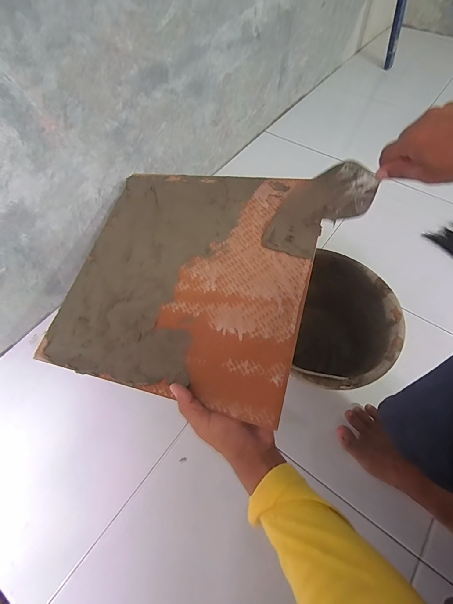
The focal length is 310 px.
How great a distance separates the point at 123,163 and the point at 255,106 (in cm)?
51.3

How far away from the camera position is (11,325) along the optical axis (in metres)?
0.618

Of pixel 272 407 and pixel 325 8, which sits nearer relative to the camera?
pixel 272 407

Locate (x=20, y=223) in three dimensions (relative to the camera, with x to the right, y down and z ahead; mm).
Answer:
(-360, -137, 539)

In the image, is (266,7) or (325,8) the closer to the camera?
(266,7)

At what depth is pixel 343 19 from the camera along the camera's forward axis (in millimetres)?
1074

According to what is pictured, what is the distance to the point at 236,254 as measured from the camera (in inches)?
19.10

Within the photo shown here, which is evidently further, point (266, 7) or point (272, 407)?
point (266, 7)

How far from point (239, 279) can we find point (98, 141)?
0.391 m

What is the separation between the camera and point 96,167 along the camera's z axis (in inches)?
23.82

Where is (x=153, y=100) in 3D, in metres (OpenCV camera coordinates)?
(-0.149, -0.410, 0.628)

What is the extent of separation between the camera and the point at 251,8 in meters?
0.717

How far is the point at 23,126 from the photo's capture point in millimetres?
467

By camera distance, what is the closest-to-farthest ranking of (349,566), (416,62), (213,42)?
(349,566)
(213,42)
(416,62)

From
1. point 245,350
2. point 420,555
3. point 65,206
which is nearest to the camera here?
point 245,350

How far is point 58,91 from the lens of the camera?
0.479 metres

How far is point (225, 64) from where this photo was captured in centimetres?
74.2

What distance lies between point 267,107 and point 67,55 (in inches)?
27.18

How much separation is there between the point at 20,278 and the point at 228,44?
69.9 centimetres

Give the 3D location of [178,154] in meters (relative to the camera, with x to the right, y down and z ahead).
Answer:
(-0.117, -0.363, 0.759)

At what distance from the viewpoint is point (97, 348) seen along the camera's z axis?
1.519ft

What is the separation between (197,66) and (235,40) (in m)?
0.145

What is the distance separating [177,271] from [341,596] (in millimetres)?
417
